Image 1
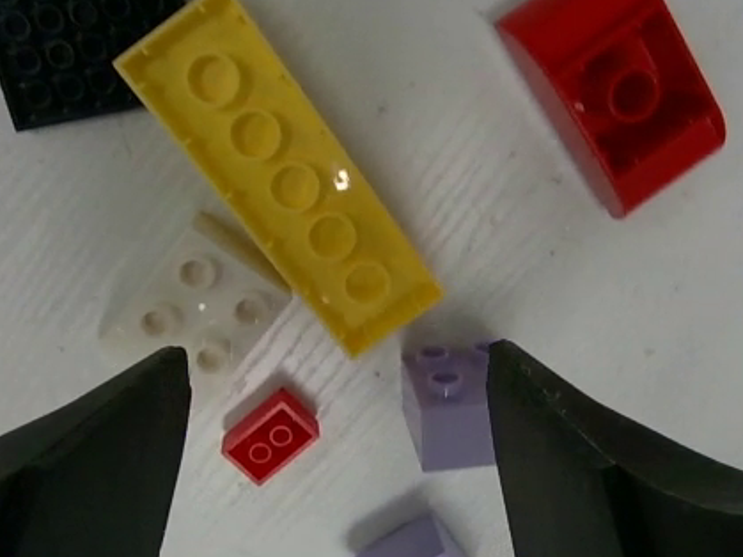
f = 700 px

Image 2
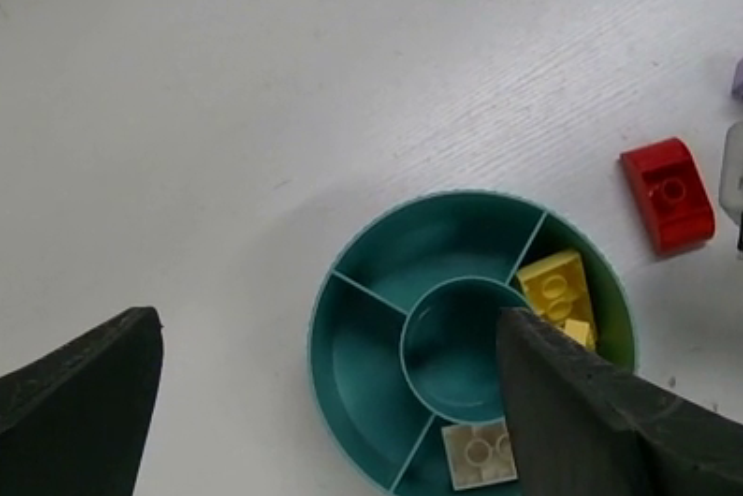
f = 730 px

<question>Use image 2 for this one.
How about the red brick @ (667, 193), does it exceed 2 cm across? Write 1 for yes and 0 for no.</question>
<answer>1</answer>
